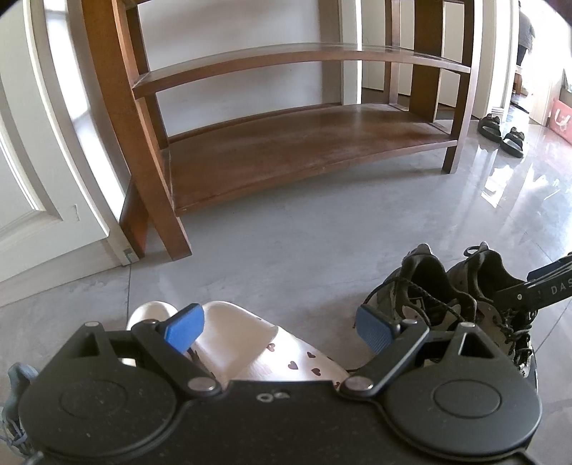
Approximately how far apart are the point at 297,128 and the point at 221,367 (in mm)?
477

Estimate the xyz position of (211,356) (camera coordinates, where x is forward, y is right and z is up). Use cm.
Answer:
(26.5, -7.7, -12.3)

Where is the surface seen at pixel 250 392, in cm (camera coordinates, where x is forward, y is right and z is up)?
(5.8, -0.8, -3.6)

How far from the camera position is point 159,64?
1.599 feet

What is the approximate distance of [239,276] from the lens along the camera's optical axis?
39.2 cm

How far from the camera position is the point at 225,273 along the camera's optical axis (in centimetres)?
39.8

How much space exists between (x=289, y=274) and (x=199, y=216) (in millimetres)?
224

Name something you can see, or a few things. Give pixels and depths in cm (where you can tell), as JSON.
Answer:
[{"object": "rack", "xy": [286, 150], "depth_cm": 45.6}, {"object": "slippers", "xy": [250, 343], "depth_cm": 27.7}, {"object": "sneakers", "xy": [454, 297], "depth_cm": 24.7}, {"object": "pink box", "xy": [563, 114]}, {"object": "white door", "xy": [39, 172]}]

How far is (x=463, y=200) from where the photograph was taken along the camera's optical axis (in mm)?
483

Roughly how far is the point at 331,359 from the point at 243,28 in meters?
0.71

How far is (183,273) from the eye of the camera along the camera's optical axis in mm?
403

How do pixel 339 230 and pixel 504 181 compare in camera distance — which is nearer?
pixel 339 230

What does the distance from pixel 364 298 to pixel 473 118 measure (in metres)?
1.12

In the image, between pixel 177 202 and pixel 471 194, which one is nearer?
pixel 177 202

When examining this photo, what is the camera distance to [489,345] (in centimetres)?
6.7

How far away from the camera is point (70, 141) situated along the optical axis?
0.25m

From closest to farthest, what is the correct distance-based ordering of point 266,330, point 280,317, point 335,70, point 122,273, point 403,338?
point 403,338 < point 266,330 < point 280,317 < point 122,273 < point 335,70

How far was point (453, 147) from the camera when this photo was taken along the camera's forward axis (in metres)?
0.51
